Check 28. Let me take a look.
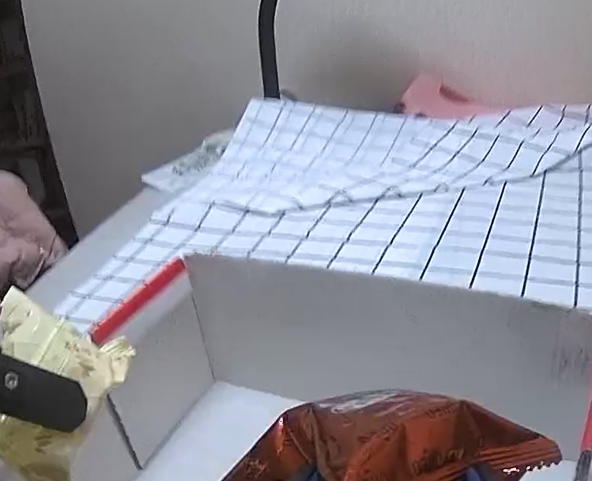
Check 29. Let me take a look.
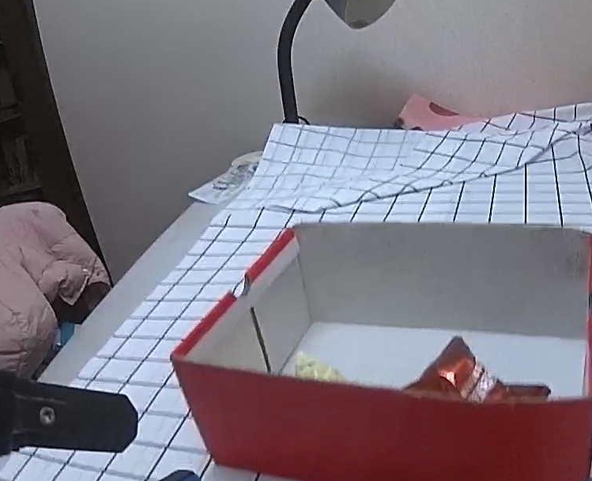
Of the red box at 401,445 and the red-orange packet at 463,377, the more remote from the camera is the red-orange packet.
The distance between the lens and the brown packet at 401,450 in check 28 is twelve centimetres.
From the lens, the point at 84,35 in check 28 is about one hundred fourteen centimetres away.
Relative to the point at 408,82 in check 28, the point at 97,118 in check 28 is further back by twenty-three centimetres.
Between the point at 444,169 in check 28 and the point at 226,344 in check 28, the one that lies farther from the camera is the point at 444,169 in check 28.
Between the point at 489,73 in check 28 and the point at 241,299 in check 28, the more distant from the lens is the point at 489,73 in check 28.
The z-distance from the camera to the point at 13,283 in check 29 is one hundred eight centimetres.
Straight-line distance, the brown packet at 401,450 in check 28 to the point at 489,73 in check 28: ninety-three centimetres.
